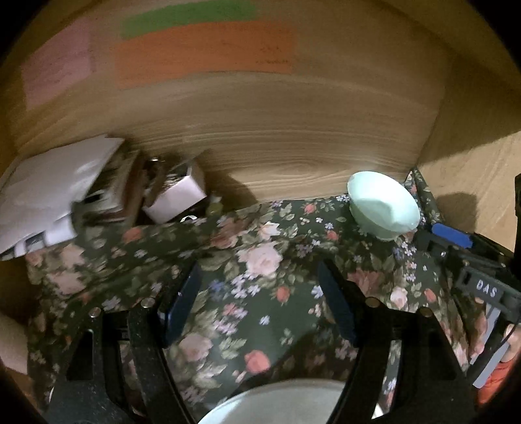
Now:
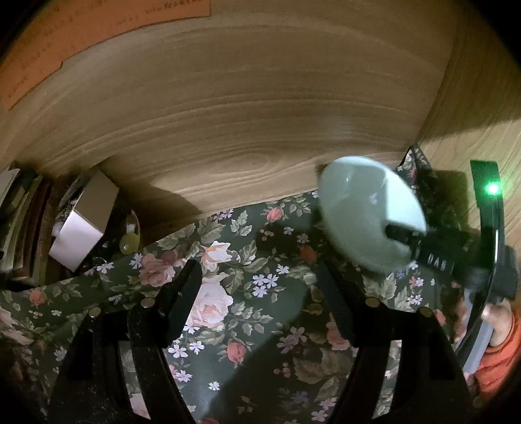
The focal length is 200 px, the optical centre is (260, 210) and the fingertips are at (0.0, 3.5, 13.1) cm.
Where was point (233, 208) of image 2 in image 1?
[282, 200]
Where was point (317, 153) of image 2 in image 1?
[344, 168]
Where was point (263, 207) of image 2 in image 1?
[302, 203]
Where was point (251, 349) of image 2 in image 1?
[293, 293]
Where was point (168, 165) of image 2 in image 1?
[244, 163]
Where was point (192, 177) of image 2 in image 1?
[257, 175]
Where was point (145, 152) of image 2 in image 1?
[231, 151]
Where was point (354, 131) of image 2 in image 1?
[370, 156]
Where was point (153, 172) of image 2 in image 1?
[233, 166]
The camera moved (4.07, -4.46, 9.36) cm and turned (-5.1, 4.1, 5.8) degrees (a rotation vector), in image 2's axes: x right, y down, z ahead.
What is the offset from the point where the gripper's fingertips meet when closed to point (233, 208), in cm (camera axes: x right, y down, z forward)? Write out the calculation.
Match in image 1: (282, 200)
Lens distortion: small
With the camera's turn undone = (282, 200) rotated by (5.1, -4.1, -5.8) degrees = (266, 181)
Shift in x = 266 - 233 = 33 px
Pixels from centre = 266 - 260 = 6 px
Depth = (focal length * move right - pixels from centre * move ahead) / shift = (200 * 4.07 - 6 * 9.36) / 33 = (814 - 56.16) / 33 = 757.84 / 33 = 23.0 cm
Right of the camera = (x - centre x) * depth / focal length = (233 - 260) * 23.0 / 200 = -3.1 cm
Down from the camera = (y - centre y) * depth / focal length = (208 - 210) * 23.0 / 200 = -0.2 cm
From the fingertips = (right, down, depth) - fingertips = (-3.1, -0.2, 23.0) - (0.0, 3.5, 13.1) = (-3.1, -3.7, 9.9) cm
Between the fingers? no
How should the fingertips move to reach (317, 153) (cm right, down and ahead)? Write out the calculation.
Match in image 1: (344, 168)
Lens distortion: too large to triangulate
Depth by eye ~ 22.7 cm
Right of the camera ~ 6.9 cm
Down from the camera ~ -6.9 cm
From the fingertips = (right, down, depth) - fingertips = (6.9, -6.9, 22.7) - (0.0, 3.5, 13.1) = (6.9, -10.4, 9.6) cm
Between the fingers? no
